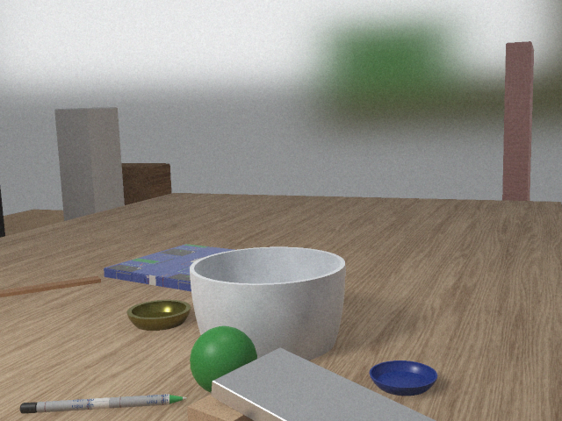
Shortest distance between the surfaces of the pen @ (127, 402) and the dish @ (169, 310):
6.1 in
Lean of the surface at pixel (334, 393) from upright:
80°
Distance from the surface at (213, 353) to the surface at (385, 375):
5.5 in
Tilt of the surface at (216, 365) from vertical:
14°
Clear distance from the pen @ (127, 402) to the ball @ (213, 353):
0.5 in
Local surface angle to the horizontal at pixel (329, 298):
86°
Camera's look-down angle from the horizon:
9°
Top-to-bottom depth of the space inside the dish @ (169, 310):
0.4 in
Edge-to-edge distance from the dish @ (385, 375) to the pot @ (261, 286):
2.3 in
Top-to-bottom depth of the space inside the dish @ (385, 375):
0.3 in
